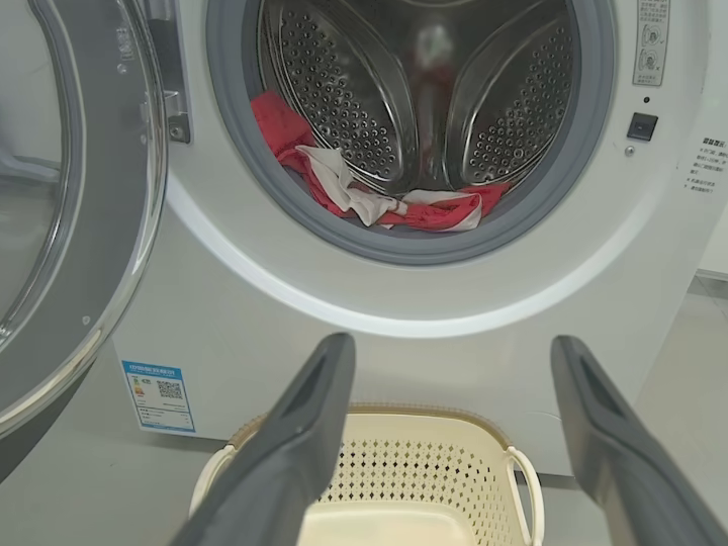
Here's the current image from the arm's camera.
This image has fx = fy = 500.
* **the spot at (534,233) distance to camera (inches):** 18.6
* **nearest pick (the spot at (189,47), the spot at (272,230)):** spot at (189,47)
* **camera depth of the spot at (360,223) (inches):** 20.7
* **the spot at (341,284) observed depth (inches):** 21.1
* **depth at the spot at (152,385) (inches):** 23.5
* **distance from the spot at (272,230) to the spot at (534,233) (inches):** 10.1
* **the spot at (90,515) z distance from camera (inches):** 22.9
